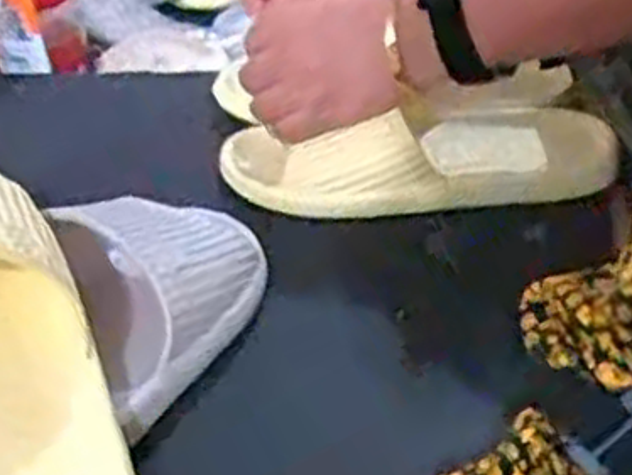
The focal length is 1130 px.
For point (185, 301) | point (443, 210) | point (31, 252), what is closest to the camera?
point (31, 252)

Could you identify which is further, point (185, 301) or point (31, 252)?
point (185, 301)

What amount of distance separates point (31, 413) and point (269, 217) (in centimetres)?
23.2

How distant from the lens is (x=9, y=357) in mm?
538

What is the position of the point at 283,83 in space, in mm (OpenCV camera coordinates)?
(-20, -93, 702)

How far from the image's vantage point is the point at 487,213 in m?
0.71

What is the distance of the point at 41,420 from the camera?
51.8cm

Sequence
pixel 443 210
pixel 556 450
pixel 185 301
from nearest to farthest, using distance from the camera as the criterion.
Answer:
pixel 556 450 → pixel 185 301 → pixel 443 210

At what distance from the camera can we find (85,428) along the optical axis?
523 millimetres

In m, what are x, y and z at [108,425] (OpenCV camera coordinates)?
(-0.098, 0.089, 0.529)

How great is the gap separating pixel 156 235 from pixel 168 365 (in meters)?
0.08

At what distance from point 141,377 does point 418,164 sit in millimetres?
251

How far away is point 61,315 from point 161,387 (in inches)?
2.41

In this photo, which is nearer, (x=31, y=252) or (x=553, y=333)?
(x=553, y=333)

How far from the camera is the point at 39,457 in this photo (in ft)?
1.64

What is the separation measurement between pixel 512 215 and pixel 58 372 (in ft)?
1.00

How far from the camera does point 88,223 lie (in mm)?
596

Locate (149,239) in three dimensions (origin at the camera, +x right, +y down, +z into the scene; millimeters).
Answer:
(-89, 1, 607)

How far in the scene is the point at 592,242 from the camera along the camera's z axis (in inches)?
27.13

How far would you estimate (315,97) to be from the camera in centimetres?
69.4

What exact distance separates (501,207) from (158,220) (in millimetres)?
218

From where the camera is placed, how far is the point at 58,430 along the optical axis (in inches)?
20.34
